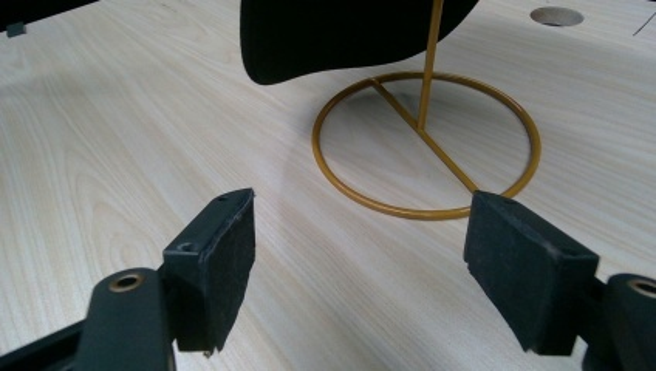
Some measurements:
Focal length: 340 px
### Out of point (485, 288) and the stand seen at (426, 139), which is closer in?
Point (485, 288).

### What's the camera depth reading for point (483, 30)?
Approximately 348 millimeters.

